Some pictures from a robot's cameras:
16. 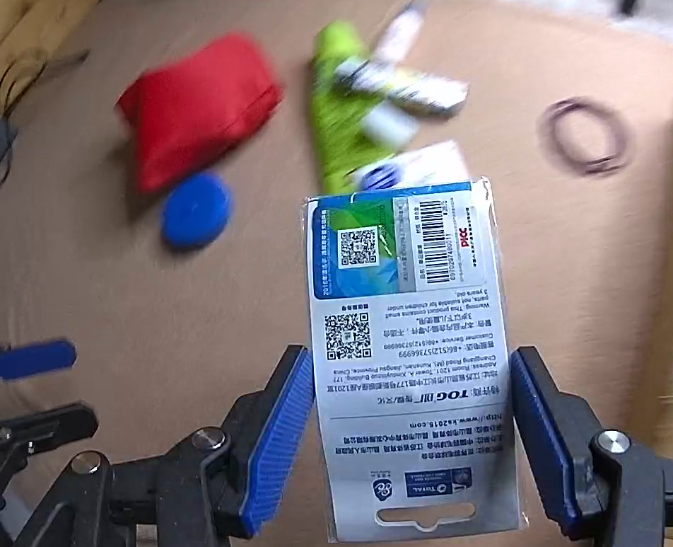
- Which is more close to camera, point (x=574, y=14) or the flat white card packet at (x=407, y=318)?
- I'd say the flat white card packet at (x=407, y=318).
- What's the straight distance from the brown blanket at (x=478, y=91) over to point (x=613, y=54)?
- That's roughly 4.4 in.
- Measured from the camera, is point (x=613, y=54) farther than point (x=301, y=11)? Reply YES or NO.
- NO.
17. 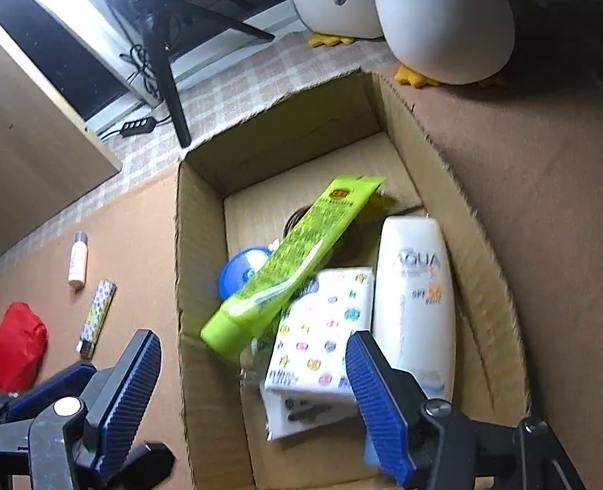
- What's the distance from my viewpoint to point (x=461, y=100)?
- Around 10.5 in.
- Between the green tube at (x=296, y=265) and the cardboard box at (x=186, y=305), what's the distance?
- Close to 2.9 in.
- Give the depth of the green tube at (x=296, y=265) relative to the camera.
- 8.4 in.
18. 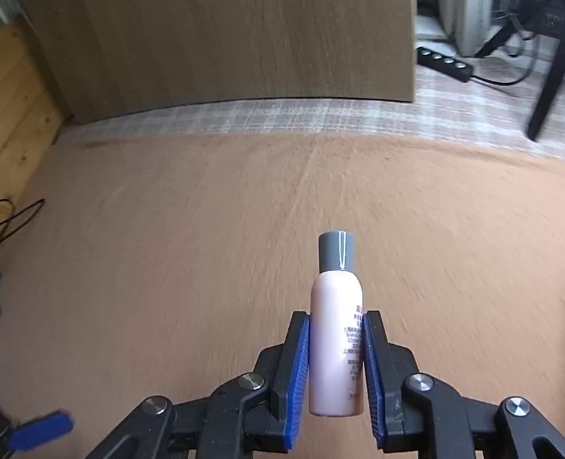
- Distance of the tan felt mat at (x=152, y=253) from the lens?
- Depth: 10.4 in.
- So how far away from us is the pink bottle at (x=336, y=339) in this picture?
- Its depth is about 4.0 in.
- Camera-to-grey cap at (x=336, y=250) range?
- It's about 4.7 in away.
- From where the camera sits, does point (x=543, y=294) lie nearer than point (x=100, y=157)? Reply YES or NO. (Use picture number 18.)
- YES.
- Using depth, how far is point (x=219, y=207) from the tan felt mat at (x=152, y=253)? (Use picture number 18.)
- Roughly 2.8 in in a straight line.
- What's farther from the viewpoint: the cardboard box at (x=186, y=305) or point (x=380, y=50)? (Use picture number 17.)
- Farther: point (x=380, y=50)
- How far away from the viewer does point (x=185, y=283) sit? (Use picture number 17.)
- About 8.7 in from the camera.
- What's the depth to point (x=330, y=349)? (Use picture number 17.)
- Estimated at 7.2 in.
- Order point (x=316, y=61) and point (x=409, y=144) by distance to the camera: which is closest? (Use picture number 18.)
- Pretty sure it's point (x=409, y=144).
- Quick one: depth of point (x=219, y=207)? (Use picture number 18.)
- About 10.3 in.
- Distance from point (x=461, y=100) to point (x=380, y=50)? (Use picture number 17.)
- The distance is about 4.8 in.
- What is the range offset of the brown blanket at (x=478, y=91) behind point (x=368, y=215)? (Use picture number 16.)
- Something like 5.0 in.
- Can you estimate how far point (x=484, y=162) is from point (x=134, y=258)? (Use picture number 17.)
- Close to 13.0 in.
